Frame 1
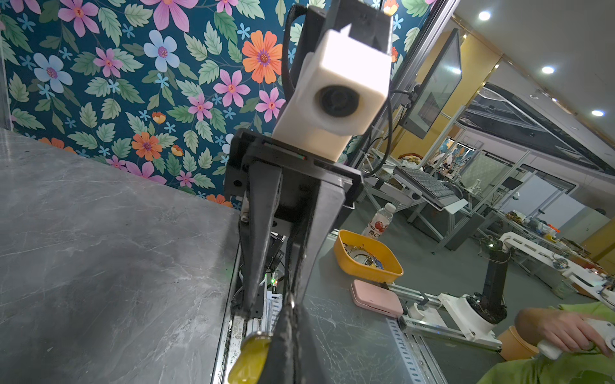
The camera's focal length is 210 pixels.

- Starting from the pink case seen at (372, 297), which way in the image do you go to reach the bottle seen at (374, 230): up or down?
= up
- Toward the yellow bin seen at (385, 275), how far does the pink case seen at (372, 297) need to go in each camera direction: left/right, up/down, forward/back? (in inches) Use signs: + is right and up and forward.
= 2.8, 1.4, 3.1
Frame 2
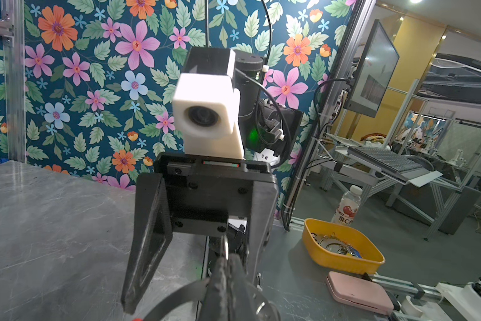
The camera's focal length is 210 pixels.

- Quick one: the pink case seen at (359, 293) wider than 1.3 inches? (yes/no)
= yes
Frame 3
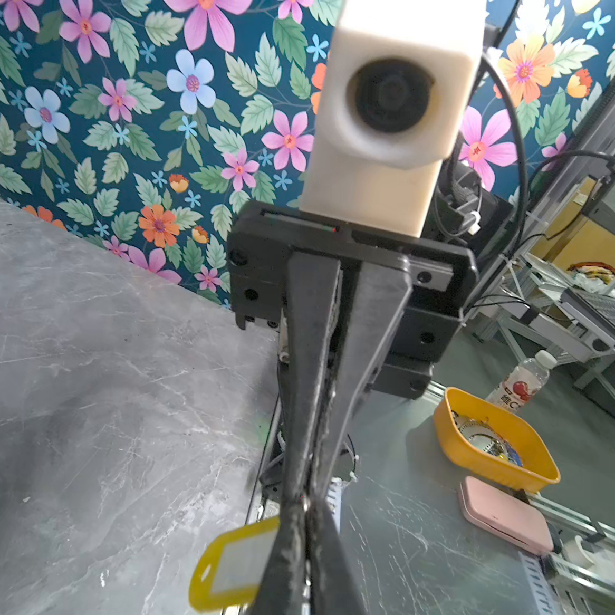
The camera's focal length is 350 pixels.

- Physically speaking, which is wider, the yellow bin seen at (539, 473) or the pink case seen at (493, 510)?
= yellow bin
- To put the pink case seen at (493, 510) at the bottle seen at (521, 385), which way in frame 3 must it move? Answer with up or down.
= up
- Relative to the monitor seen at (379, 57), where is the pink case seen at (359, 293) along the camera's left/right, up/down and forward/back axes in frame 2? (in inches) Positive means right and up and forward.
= -2.9, -23.7, -1.0
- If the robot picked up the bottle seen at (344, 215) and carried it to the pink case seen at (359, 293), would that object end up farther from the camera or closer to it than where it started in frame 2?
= closer
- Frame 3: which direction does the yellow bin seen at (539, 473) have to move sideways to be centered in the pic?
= left
